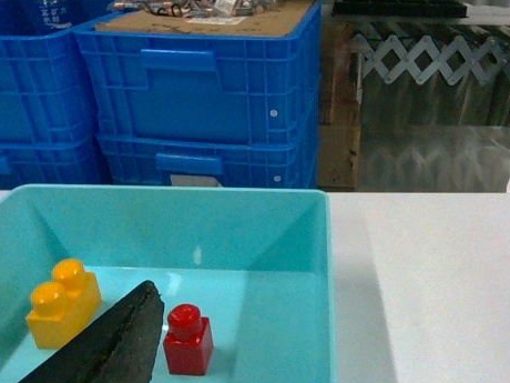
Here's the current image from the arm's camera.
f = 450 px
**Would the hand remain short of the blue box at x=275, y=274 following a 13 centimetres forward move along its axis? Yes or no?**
yes

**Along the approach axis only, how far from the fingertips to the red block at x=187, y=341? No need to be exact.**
16 centimetres

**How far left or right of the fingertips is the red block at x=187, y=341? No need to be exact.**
left by 10 centimetres

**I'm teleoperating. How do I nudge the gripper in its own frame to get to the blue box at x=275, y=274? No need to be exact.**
left by 4 centimetres, then down by 26 centimetres, then forward by 29 centimetres

